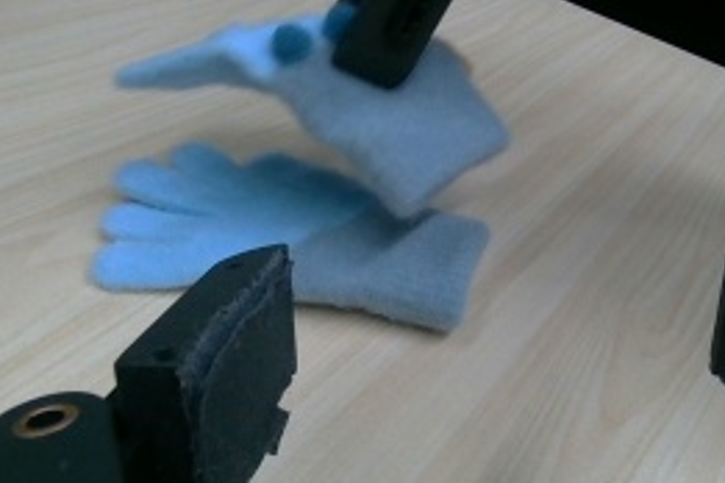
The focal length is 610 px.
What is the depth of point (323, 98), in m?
0.184
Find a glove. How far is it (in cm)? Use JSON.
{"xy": [390, 265], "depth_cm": 20.4}
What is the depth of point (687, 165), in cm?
33.0
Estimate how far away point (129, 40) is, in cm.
31.3
